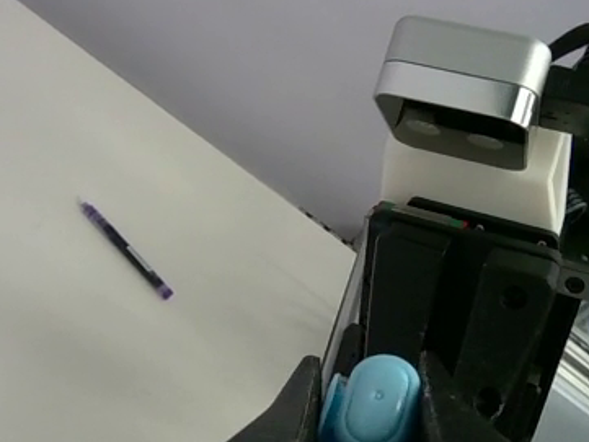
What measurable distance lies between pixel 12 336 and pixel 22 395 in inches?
1.91

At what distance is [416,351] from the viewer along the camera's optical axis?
19.0 centimetres

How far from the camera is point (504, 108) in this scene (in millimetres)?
156

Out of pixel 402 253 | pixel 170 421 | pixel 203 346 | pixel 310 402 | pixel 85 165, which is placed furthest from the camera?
pixel 85 165

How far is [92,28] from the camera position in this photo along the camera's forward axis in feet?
2.768

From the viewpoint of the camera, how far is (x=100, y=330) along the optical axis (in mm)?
531

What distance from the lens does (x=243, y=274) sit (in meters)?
0.674

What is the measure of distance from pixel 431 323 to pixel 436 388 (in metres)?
0.082

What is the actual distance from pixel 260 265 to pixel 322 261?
98 mm

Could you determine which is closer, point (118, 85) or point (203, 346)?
point (203, 346)

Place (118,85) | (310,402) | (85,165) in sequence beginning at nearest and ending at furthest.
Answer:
1. (310,402)
2. (85,165)
3. (118,85)

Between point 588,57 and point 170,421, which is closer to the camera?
point 588,57

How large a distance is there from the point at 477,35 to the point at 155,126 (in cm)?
63.8

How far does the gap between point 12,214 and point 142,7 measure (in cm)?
35.8

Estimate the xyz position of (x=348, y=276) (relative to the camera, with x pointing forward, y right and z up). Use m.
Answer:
(0.784, 0.067, -0.069)

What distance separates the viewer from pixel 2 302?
501 millimetres

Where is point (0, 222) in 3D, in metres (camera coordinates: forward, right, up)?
(0.552, -0.236, -0.003)

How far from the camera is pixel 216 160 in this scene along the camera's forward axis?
78.8cm

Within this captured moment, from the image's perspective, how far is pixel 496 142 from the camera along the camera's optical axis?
0.171m

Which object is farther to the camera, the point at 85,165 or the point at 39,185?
the point at 85,165

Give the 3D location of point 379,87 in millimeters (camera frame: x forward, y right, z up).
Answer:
(165, 22, 34)

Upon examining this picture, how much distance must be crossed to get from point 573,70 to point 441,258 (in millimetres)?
62

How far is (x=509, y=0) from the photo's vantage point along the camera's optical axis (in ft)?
2.305
